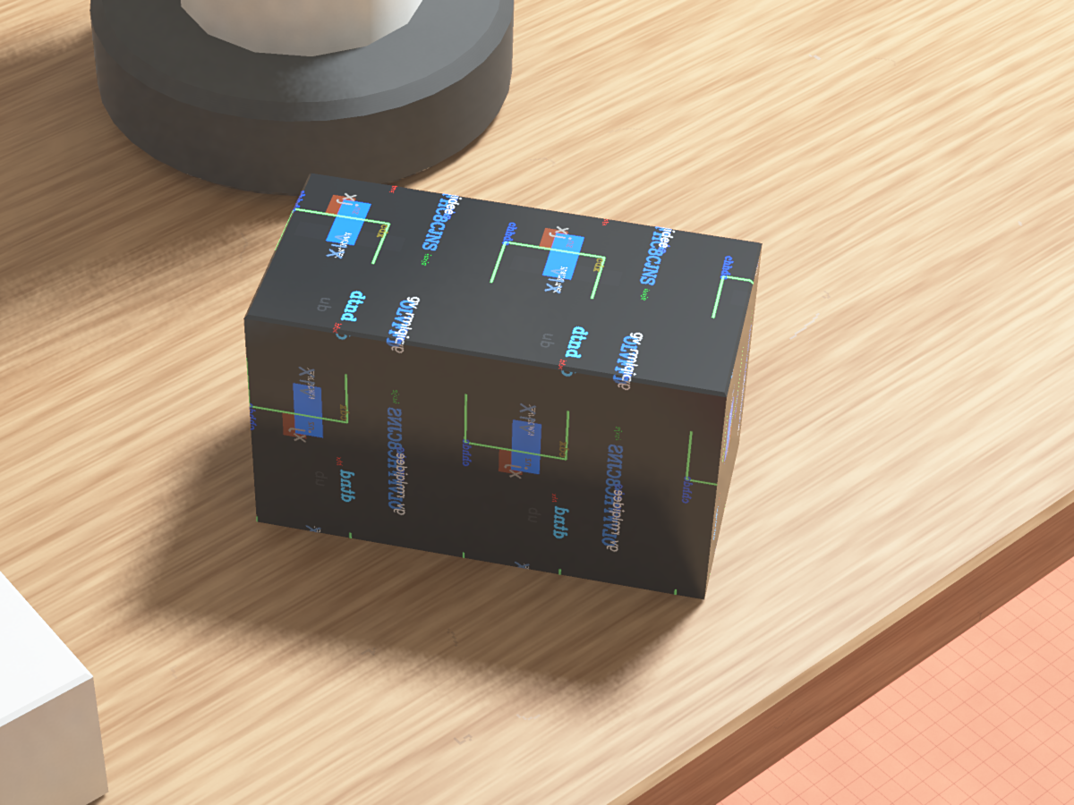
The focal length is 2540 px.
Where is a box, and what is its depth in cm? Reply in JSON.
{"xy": [500, 382], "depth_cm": 61.9}
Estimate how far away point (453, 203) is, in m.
0.657
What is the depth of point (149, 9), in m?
0.784
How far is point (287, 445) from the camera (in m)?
0.650
